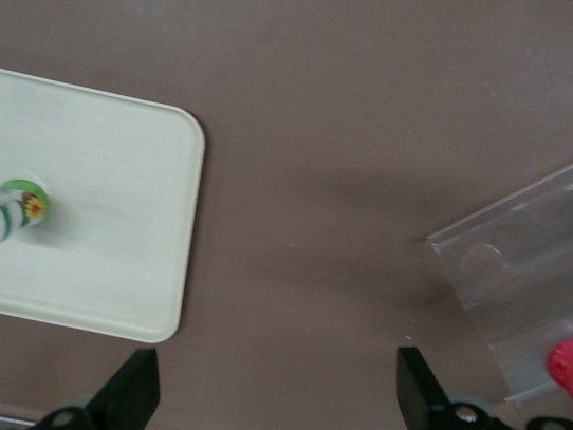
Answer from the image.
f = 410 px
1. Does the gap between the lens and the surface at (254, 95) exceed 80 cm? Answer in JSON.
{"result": false}
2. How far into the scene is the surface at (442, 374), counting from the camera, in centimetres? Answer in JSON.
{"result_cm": 47.5}
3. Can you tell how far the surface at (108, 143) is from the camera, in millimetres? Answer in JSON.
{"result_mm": 418}
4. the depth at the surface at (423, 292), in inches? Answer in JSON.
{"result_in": 17.6}
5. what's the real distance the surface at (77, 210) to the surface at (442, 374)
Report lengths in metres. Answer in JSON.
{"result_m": 0.452}
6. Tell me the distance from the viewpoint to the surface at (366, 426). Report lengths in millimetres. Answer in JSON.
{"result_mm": 503}
